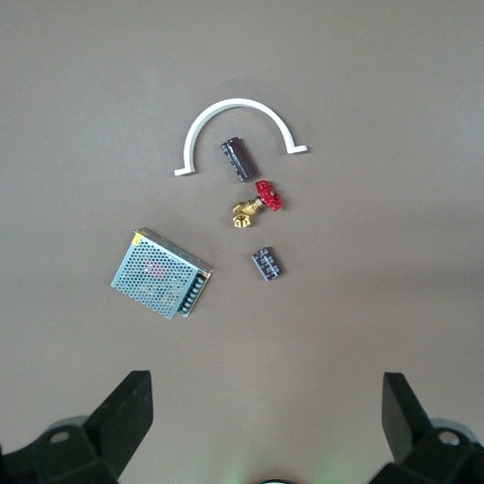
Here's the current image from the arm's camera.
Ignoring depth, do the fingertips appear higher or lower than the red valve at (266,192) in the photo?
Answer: lower
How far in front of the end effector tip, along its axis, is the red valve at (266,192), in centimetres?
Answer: 40.8 centimetres
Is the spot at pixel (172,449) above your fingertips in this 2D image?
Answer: no
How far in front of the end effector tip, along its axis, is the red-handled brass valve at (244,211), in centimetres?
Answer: 42.3 centimetres
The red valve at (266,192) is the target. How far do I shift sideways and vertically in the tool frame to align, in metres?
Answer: left: 0.026 metres, up: 0.105 metres
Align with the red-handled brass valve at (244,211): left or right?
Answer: left
